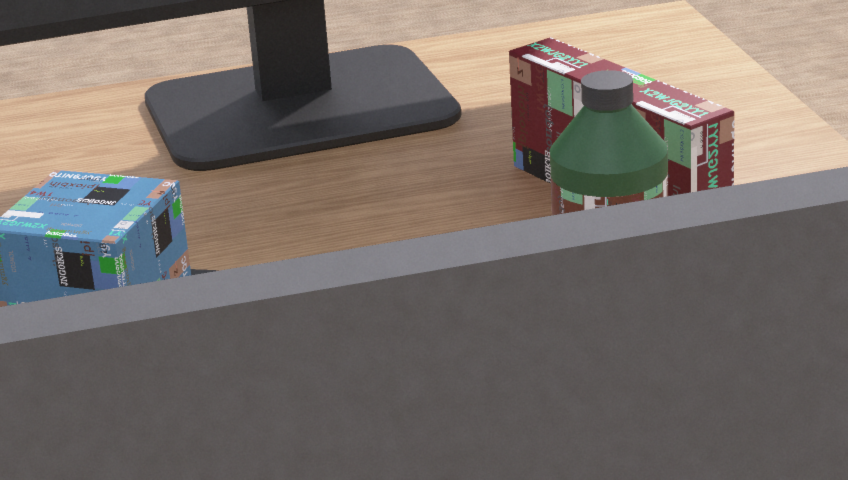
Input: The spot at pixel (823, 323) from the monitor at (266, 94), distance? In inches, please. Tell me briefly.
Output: Roughly 39.1 in in a straight line.
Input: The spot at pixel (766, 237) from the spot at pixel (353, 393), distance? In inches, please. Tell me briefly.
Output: Roughly 4.6 in in a straight line.
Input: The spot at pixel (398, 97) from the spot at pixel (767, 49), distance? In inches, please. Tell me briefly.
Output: Roughly 99.7 in in a straight line.
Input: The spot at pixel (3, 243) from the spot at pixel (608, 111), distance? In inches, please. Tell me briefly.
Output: Roughly 15.6 in in a straight line.
